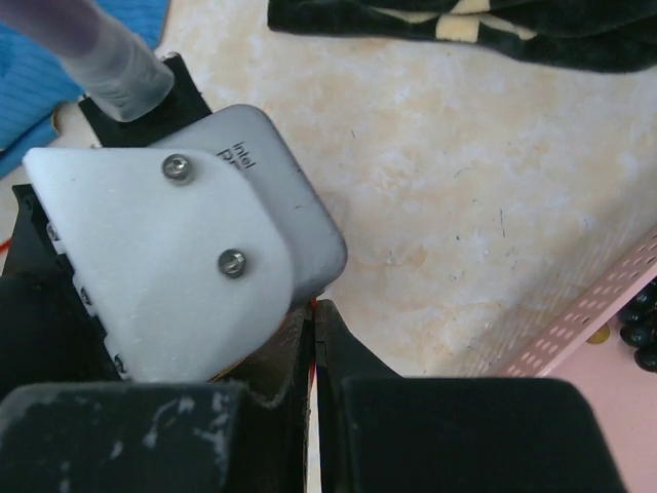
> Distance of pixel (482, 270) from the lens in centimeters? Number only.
34.2
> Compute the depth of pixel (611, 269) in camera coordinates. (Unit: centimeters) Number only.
31.8
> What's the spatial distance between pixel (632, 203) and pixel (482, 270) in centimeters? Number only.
13.0
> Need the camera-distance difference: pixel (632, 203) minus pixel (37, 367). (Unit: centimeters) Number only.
22.0
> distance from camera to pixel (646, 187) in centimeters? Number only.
32.3
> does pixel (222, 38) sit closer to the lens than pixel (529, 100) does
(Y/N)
N
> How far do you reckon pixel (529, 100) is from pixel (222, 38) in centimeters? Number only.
29.7
